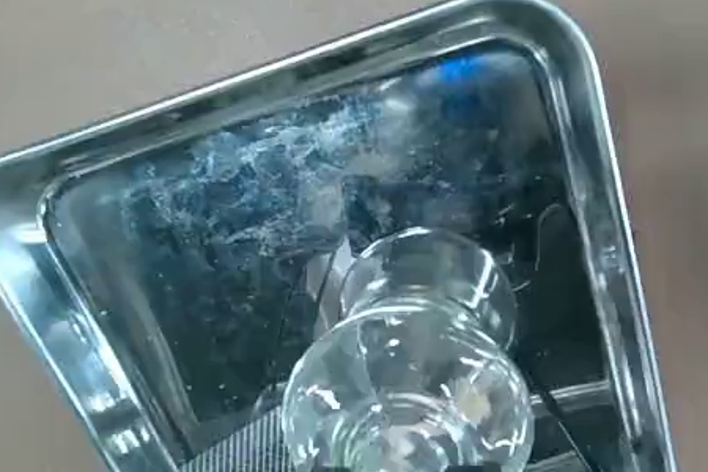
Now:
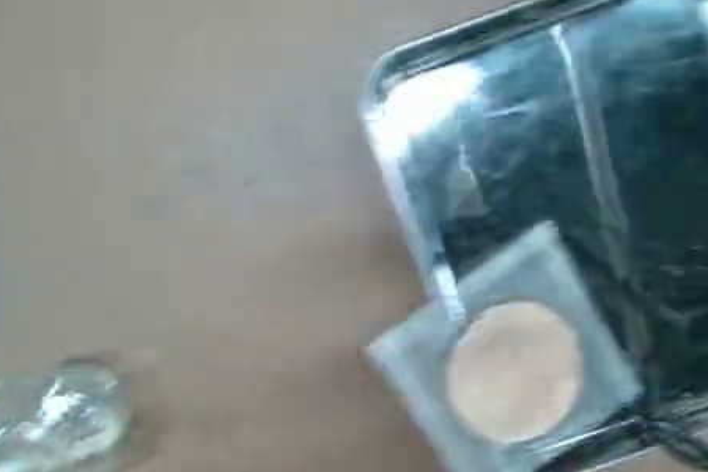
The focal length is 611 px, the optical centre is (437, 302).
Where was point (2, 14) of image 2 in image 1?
out of view
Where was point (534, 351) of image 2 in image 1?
out of view
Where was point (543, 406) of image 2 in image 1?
out of view
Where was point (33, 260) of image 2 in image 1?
out of view
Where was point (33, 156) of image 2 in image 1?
out of view
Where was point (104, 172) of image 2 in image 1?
out of view
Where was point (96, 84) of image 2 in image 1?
out of view
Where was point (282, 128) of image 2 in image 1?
out of view
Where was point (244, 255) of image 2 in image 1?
out of view
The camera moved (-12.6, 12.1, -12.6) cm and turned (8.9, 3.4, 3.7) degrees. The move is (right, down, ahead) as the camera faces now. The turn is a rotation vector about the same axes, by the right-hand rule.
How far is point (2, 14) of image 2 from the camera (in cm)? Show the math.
Same point in image 1: out of view, so can't triangulate
Depth by eye ≈ 31.9 cm
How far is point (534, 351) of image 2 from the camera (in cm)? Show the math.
Same point in image 1: out of view, so can't triangulate
Depth by eye ≈ 35.3 cm
